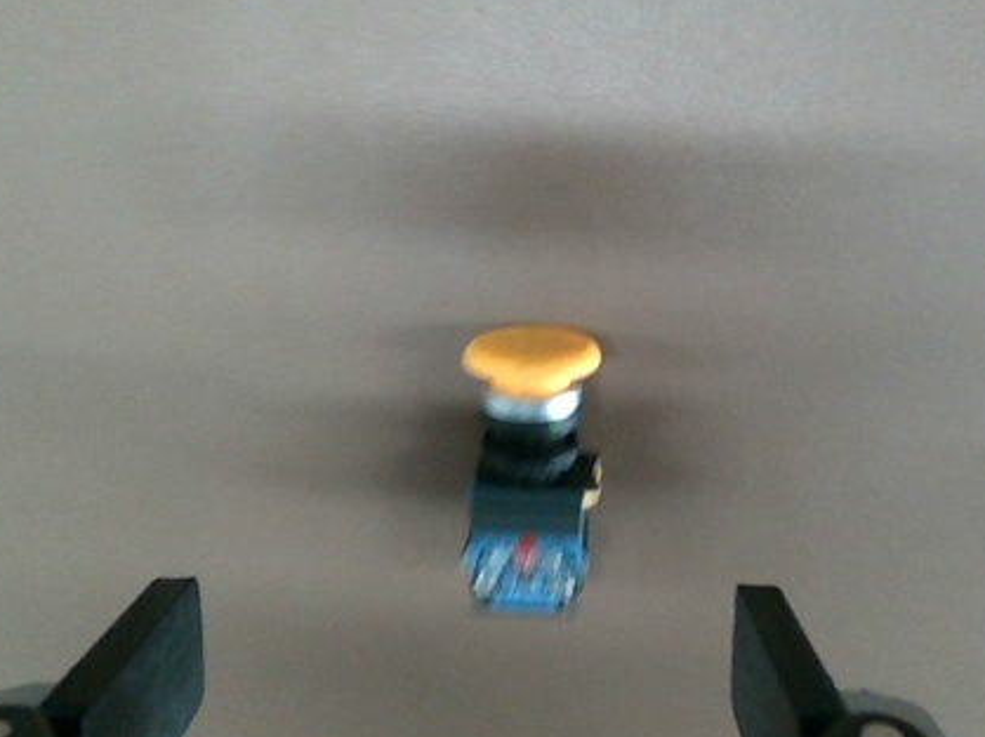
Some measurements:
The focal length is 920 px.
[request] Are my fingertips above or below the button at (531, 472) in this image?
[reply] The fingertips appear below the button at (531, 472) in the image.
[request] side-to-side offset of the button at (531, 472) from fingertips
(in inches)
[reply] About 0.4in right, I think.
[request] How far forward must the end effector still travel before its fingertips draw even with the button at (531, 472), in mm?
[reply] 96mm or so.
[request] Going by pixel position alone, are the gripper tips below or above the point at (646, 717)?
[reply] The gripper tips appear above the point at (646, 717) in the image.
